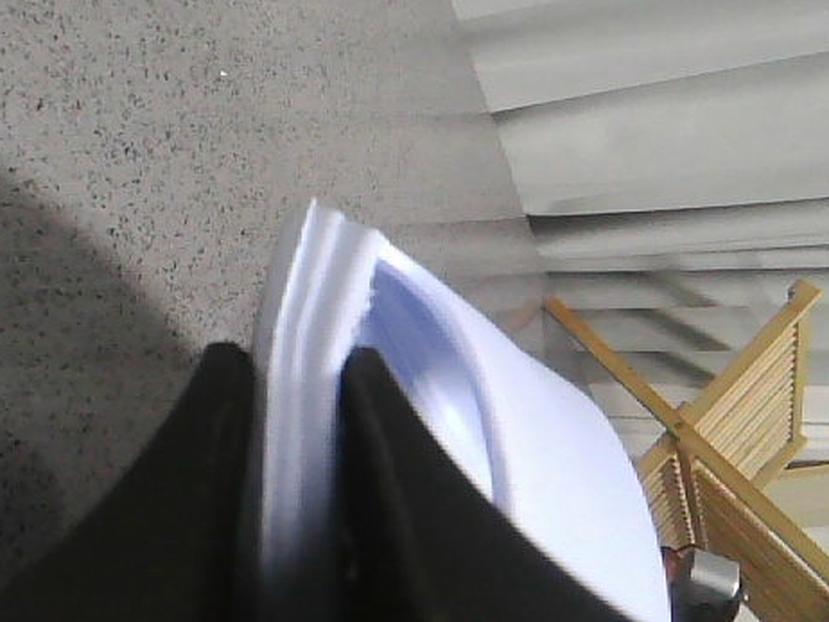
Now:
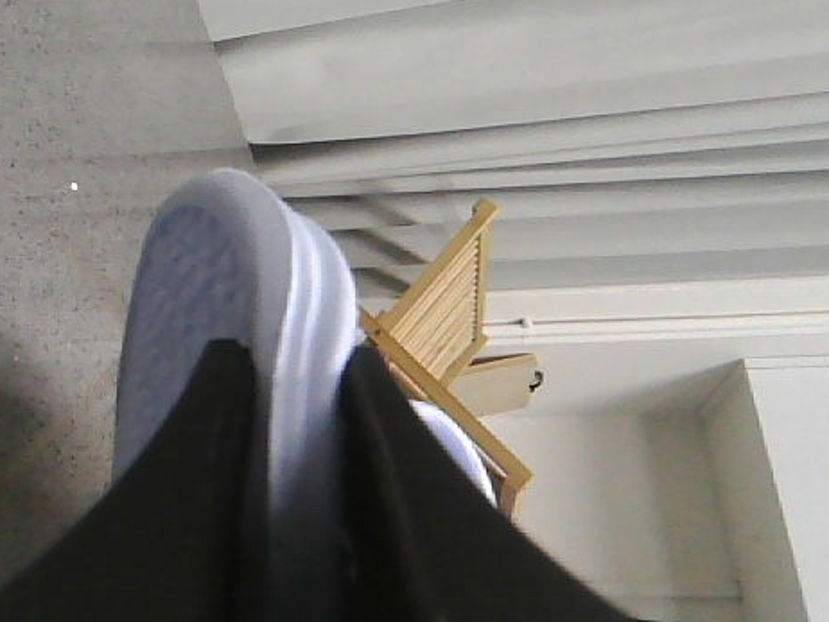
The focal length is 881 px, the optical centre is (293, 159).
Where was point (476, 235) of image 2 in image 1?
[794, 322]
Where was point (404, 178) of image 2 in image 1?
[702, 254]
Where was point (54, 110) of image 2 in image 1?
[359, 188]
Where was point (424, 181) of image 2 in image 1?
[726, 258]
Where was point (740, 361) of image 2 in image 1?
out of view
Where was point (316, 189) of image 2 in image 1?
[600, 263]
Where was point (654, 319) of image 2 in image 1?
out of view
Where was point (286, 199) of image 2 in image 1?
[565, 274]
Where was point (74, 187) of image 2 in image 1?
hidden
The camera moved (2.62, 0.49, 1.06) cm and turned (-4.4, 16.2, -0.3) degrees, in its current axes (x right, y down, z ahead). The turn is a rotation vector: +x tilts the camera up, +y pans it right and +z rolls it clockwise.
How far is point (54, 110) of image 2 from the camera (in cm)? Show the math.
In image 1: (359, 188)
Lens distortion: small
With the camera's turn undone = (359, 188) rotated by (4.4, -16.2, 0.3) degrees = (107, 119)
Disparity in x = 107 - 54 = 53 px
Pixels from centre = 107 - 293 = -186 px
Depth = (focal length * move right - pixels from centre * move ahead) / disparity = (881 * 2.62 - (-186) * 1.06) / 53 = (2308.22 - (-197.16)) / 53 = 2505.38 / 53 = 47.3 cm
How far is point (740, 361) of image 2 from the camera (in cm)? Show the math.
In image 1: out of view, so can't triangulate
Depth: about 158.8 cm
